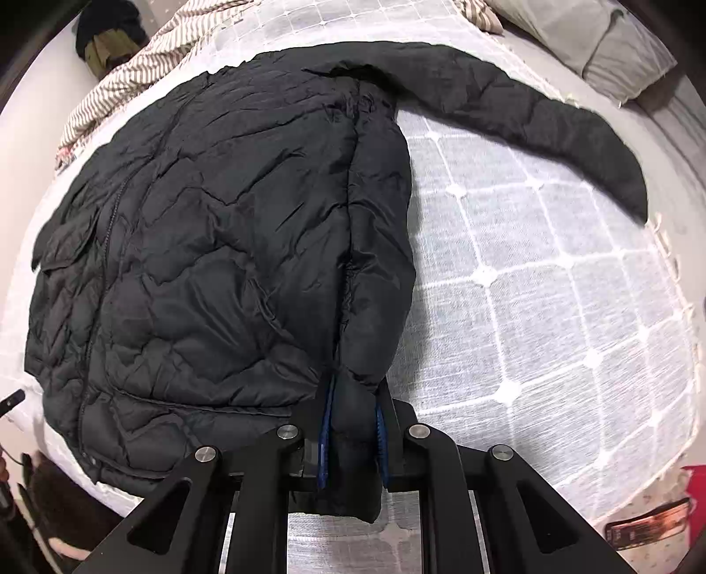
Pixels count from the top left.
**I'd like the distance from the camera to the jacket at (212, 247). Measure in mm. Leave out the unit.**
146

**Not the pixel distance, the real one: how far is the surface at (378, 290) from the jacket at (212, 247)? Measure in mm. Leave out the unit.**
106

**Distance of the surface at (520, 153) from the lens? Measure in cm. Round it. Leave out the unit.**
17

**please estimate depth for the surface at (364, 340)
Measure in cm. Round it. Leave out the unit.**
10

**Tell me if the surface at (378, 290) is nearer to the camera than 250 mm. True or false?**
true

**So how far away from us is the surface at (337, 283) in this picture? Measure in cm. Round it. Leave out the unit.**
11

